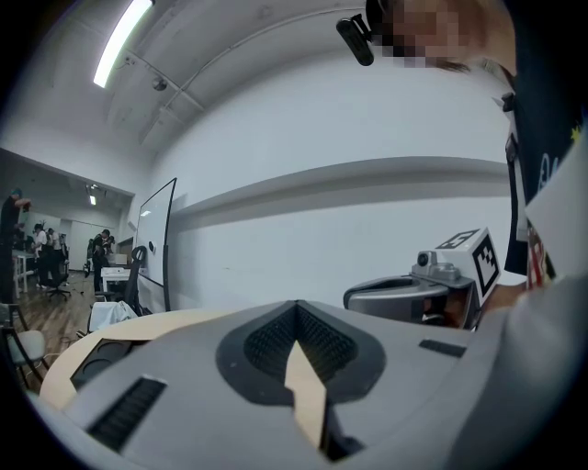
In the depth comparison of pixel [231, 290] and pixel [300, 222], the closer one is pixel [300, 222].
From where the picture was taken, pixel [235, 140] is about 88.0 centimeters away.
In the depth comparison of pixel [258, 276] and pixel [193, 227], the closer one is pixel [258, 276].
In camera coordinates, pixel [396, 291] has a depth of 10.9 centimeters.
